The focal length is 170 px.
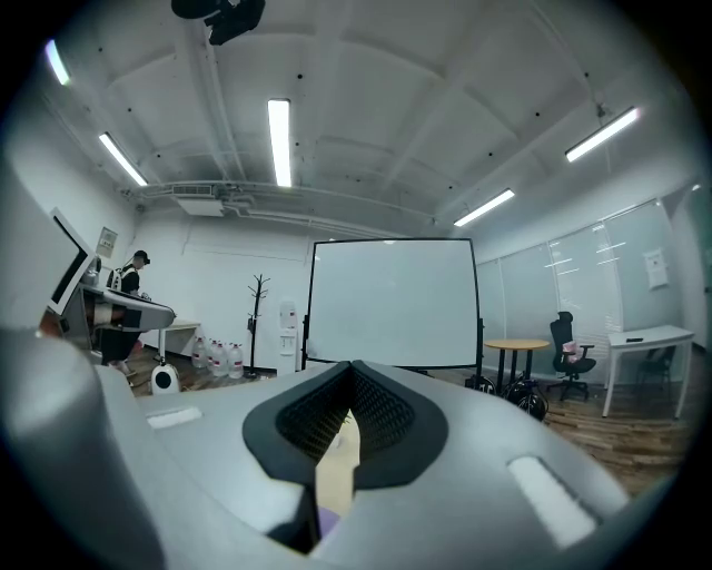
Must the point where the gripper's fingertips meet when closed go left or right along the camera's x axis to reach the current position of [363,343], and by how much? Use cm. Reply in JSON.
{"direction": "right", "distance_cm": 7.7}

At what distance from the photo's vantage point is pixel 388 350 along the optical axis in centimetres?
103.5

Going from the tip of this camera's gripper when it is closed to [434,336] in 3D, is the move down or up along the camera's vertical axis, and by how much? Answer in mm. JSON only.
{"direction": "down", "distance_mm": 317}

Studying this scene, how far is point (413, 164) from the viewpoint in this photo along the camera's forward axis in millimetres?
2561

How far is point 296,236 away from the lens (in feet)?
10.63

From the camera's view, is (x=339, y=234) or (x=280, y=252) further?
(x=339, y=234)

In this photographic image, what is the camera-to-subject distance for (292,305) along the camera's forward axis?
281.9cm

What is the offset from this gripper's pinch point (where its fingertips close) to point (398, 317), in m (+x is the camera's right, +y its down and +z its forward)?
(0.309, 0.197, 0.959)

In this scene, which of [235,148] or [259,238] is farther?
[259,238]

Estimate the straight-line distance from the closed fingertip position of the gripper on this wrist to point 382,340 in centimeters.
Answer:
103.0

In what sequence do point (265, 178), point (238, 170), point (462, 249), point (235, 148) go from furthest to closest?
point (265, 178) > point (238, 170) > point (235, 148) > point (462, 249)

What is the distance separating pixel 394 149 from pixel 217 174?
125.44 inches

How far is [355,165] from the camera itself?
2.68 metres

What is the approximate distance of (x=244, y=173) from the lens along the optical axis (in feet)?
7.82

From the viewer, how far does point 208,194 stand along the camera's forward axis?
2125mm

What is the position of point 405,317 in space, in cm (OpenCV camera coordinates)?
(34.5, 24.9, 105.8)

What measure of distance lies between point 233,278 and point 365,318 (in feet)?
9.05

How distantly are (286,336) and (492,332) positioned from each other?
4.04m

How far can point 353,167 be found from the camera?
2.73m

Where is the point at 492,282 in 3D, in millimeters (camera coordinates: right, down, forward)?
(3020, 55, 3031)

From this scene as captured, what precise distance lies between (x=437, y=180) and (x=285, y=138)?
9.371 feet

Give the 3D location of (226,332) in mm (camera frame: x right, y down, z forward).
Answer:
(-2159, 901, 2418)

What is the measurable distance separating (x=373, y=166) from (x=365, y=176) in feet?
0.95

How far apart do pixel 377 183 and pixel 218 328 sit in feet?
13.20

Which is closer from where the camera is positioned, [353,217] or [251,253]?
[251,253]

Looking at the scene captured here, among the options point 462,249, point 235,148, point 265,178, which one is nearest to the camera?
point 462,249

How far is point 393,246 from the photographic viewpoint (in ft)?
3.83
